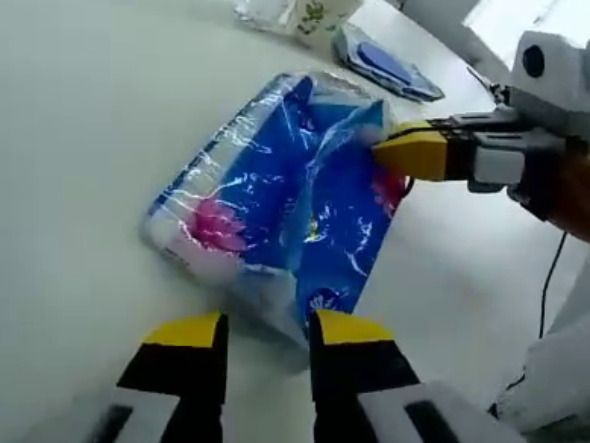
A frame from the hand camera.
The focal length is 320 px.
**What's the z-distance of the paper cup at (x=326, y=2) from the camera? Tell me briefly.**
27.4 centimetres or so.

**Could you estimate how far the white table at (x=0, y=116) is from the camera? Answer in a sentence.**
It's about 10.5 centimetres away.

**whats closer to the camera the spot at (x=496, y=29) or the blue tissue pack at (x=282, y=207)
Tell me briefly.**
The blue tissue pack at (x=282, y=207), it seems.

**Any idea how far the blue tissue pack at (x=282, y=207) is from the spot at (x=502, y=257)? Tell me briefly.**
About 31.8 centimetres, straight-line.

